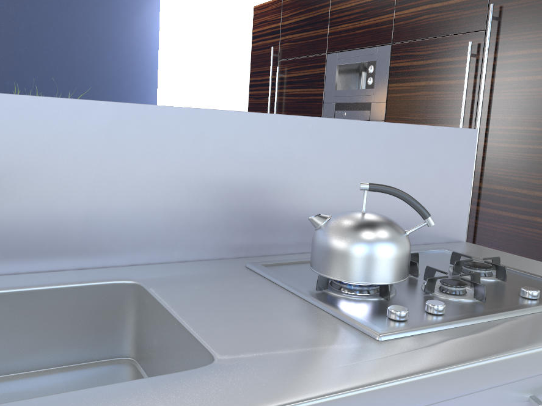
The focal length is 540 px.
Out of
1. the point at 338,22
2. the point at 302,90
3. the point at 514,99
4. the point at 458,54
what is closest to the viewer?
the point at 514,99

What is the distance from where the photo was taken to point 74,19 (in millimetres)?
7043

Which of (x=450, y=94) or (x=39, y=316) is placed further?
(x=450, y=94)

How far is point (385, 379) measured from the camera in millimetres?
794

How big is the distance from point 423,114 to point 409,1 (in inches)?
31.4

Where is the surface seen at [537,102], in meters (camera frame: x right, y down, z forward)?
(1.42, -0.53, 2.89)

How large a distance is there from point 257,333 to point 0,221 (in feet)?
2.07

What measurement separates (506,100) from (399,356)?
2583mm

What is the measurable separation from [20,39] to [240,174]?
254 inches

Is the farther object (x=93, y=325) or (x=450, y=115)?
(x=450, y=115)

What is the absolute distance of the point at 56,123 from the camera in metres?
1.19

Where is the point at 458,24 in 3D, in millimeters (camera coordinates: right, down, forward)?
(1154, -1098, 3339)

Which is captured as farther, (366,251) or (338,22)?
(338,22)

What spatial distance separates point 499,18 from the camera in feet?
10.1

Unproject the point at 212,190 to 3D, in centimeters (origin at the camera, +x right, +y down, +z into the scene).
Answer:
(-15, -3, 140)

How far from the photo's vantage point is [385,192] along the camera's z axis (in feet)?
3.91

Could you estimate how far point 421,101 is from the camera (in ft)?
11.9

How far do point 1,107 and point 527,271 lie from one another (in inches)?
54.7

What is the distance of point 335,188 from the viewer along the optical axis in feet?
5.22

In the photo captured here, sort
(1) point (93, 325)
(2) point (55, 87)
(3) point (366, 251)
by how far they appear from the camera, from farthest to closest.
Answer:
(2) point (55, 87) > (1) point (93, 325) > (3) point (366, 251)

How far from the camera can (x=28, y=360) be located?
44.6 inches

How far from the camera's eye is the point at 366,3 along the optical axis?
13.4ft

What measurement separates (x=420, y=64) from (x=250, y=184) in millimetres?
2568
